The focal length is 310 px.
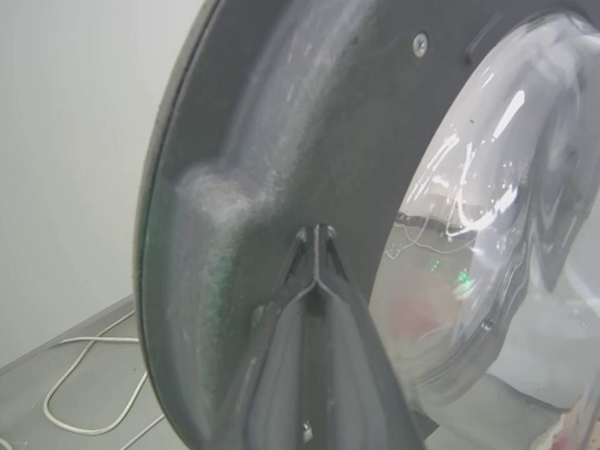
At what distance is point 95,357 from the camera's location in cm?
79.5

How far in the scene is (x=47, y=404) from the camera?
2.294ft

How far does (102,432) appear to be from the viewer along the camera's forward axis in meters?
0.635

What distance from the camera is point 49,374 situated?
758 millimetres

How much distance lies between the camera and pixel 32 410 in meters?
0.683

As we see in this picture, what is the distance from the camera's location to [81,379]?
750mm

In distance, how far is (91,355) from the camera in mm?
800

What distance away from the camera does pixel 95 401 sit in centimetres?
69.9

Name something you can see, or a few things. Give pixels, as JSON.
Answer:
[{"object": "wall", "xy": [19, 156]}]
